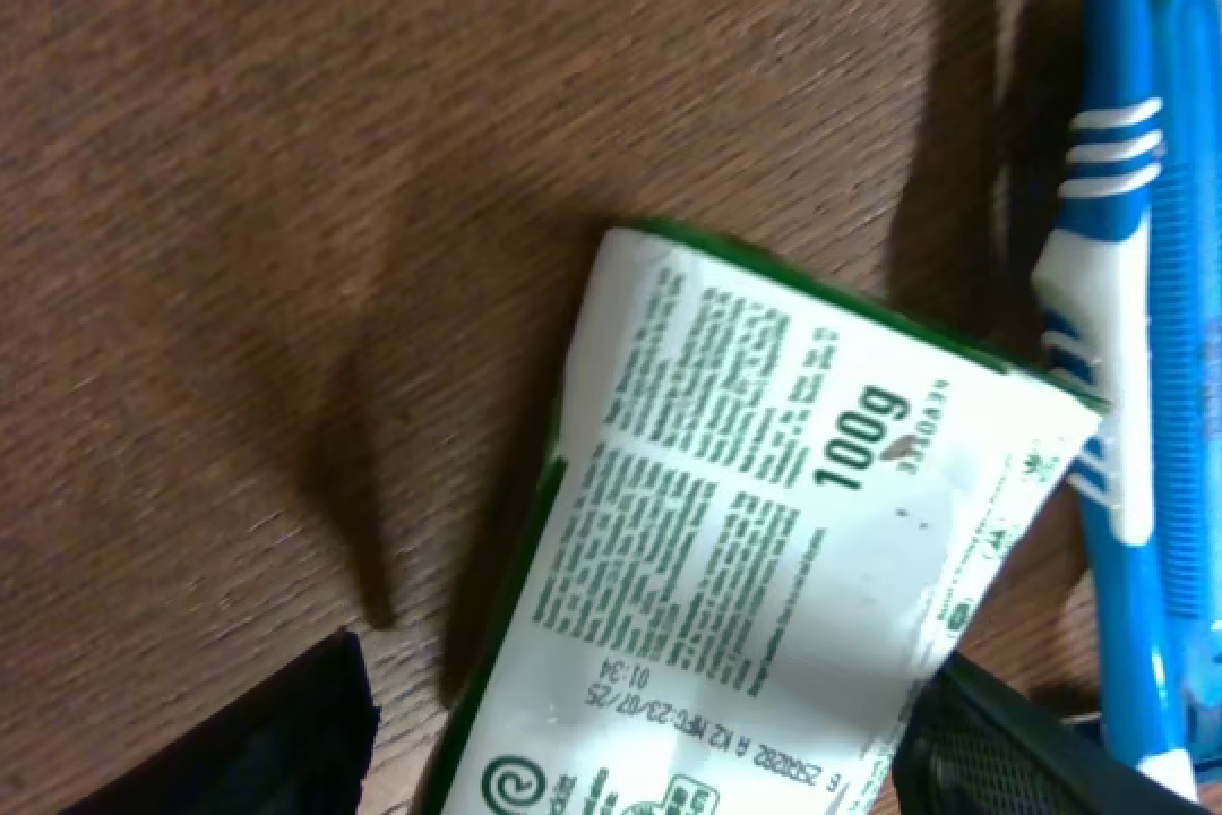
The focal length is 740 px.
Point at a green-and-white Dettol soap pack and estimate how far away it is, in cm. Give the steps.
Position in the image: (809, 456)
Endpoints: (536, 512), (951, 648)
Span in the image = sqrt((951 - 536)^2 + (648 - 512)^2) = 437 px
Physical span: about 4.6 cm
Distance = focal length * physical span / span in the image = 740 * 4.6 / 437 = 7.8 cm
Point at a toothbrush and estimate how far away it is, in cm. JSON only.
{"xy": [1191, 302], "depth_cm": 8.6}
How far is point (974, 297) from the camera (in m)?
0.100
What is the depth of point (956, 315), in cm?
10.0
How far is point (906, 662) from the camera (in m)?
0.076
